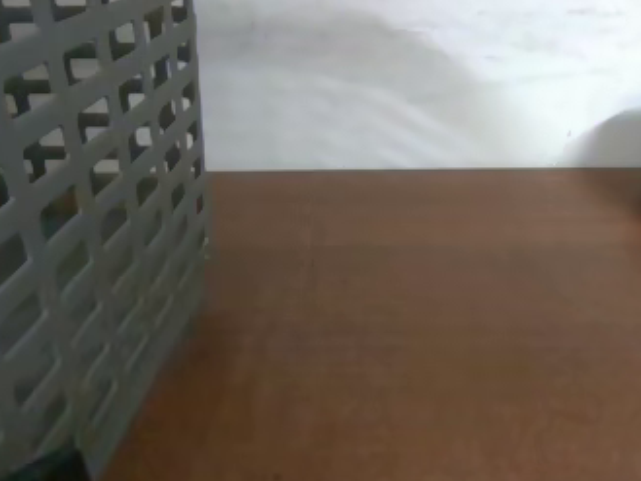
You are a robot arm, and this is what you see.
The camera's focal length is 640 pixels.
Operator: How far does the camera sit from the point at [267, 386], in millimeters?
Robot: 370 mm.
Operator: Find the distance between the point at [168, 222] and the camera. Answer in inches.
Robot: 14 in.
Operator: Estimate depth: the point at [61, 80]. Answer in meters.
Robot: 0.24 m.
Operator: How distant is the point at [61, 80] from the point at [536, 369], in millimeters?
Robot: 282 mm.
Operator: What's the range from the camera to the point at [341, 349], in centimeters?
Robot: 39 cm.
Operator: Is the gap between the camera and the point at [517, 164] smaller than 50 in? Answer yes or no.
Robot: Yes.
